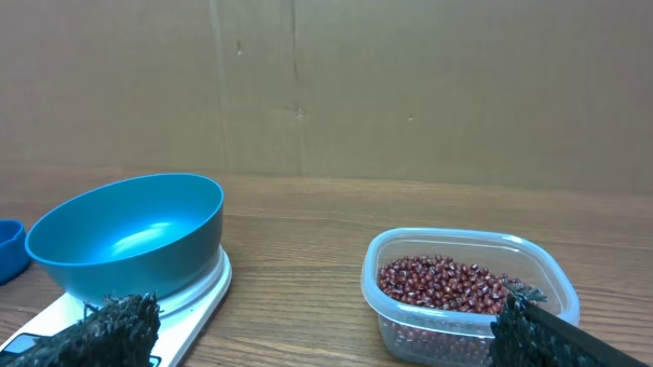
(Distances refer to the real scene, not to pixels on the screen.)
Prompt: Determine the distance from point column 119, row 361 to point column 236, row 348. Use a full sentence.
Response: The actual distance between point column 119, row 361 and point column 236, row 348 is close to 25.5 centimetres.

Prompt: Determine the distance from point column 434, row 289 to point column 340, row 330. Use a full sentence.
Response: The actual distance between point column 434, row 289 and point column 340, row 330 is close to 9.5 centimetres.

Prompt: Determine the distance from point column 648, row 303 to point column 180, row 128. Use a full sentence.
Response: The actual distance between point column 648, row 303 and point column 180, row 128 is close to 71.9 centimetres.

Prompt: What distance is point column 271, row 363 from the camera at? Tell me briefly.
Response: Point column 271, row 363 is at a depth of 29.5 centimetres.

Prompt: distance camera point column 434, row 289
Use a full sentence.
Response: Measured from the camera, point column 434, row 289 is 29.8 centimetres away.

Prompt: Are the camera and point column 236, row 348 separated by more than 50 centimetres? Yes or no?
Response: No.

